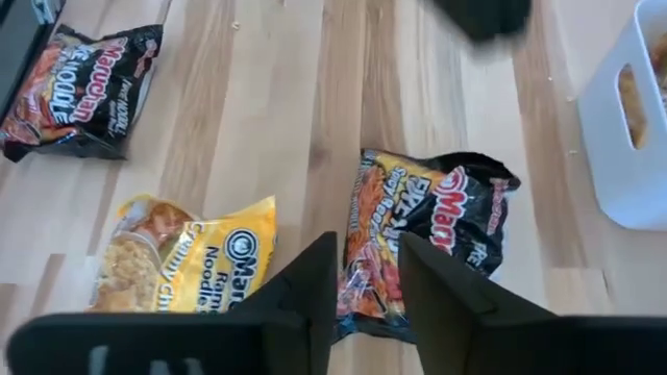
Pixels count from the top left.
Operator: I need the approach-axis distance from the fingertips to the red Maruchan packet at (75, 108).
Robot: Estimated 0.194 metres.
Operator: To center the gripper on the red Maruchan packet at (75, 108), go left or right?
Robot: From what I can see, left.
